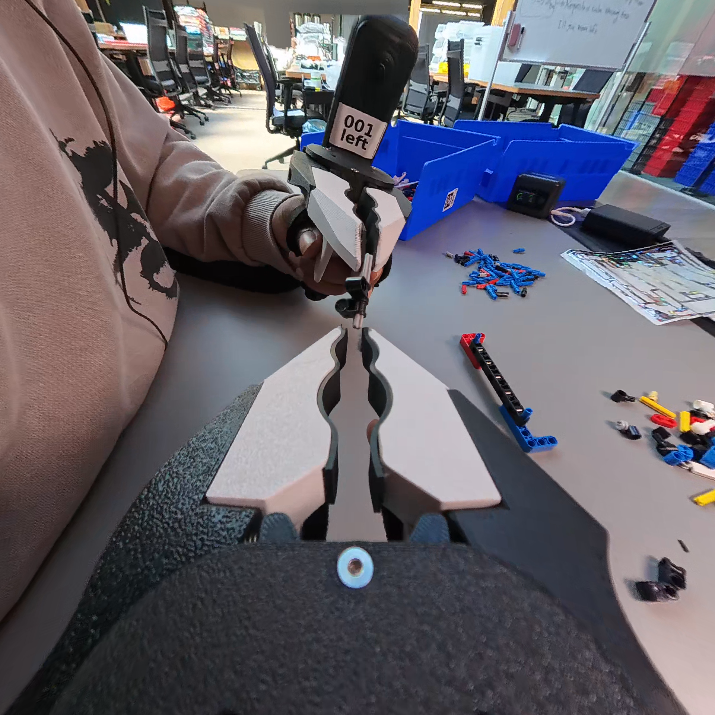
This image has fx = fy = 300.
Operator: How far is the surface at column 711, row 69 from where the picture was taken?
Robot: 316.7 centimeters
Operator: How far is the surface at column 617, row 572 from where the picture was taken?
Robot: 16.2 centimeters
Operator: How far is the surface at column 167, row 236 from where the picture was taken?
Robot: 32.6 centimeters
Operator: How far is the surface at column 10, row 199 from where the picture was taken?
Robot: 14.8 centimeters
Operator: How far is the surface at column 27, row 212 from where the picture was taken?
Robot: 15.4 centimeters
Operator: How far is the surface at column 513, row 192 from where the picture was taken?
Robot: 54.3 centimeters
